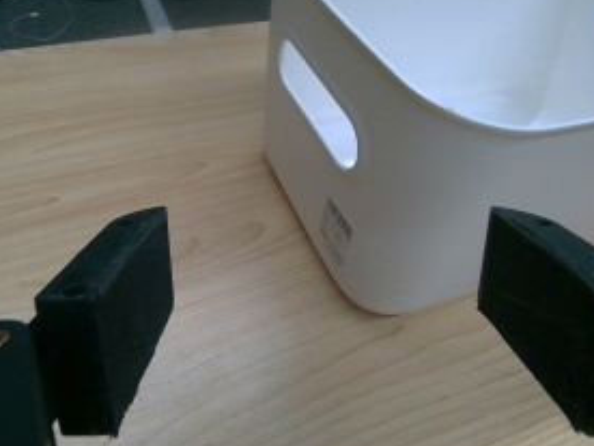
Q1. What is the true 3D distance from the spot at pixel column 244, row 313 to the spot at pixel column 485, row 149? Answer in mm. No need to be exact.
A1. 158

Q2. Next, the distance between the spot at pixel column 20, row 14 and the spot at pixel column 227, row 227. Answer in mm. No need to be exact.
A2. 1669

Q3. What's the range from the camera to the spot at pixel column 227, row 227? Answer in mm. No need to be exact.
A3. 296

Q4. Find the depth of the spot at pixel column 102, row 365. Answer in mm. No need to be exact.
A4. 68

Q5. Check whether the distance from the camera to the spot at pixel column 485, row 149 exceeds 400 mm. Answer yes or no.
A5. no

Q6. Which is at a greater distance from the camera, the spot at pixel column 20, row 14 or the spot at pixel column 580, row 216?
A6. spot at pixel column 20, row 14

